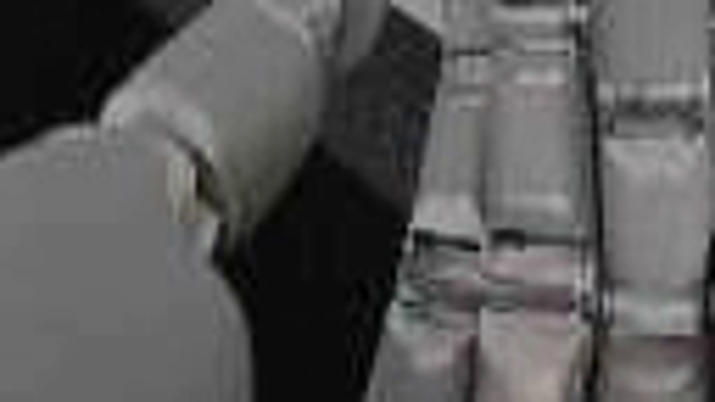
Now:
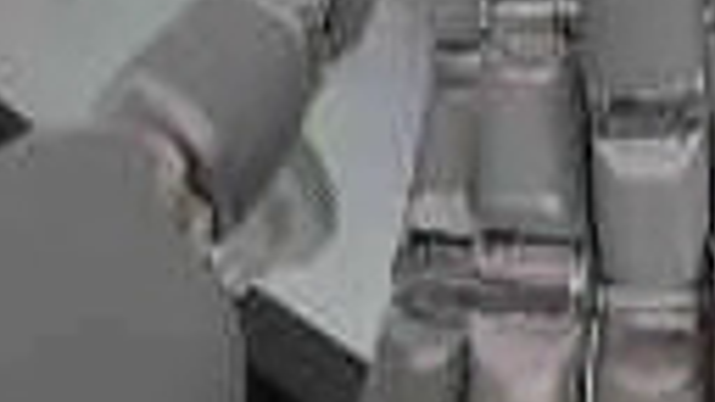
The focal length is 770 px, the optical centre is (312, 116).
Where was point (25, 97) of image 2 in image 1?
out of view
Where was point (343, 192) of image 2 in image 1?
out of view
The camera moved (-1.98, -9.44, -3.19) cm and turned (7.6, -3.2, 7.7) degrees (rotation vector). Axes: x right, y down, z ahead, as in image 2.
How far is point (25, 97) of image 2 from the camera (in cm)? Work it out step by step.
Match in image 1: out of view, so can't triangulate
Depth ≈ 38.6 cm
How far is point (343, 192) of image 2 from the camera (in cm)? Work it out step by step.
Match in image 1: out of view, so can't triangulate
Depth ≈ 24.1 cm
